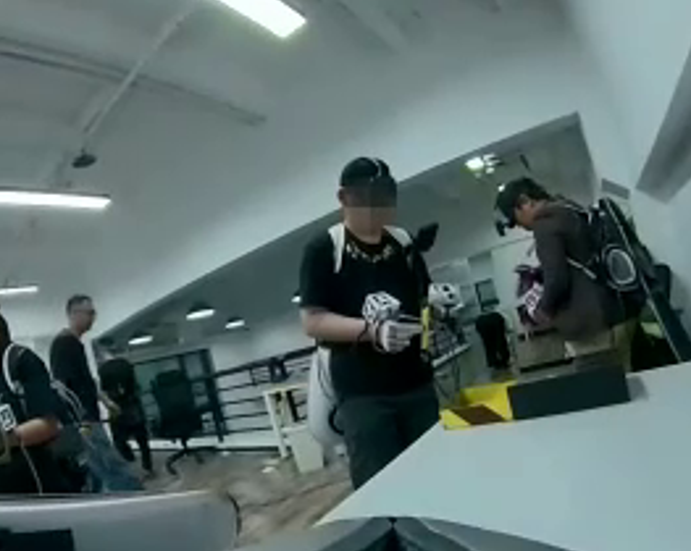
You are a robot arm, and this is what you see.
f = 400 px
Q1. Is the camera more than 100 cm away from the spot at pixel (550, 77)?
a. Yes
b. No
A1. a

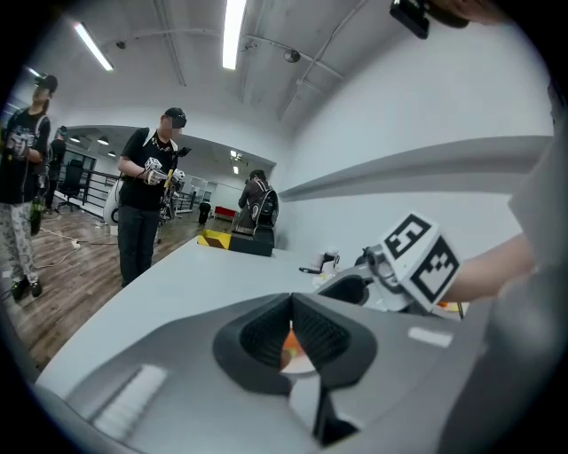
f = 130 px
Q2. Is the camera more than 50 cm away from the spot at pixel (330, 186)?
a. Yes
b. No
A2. a

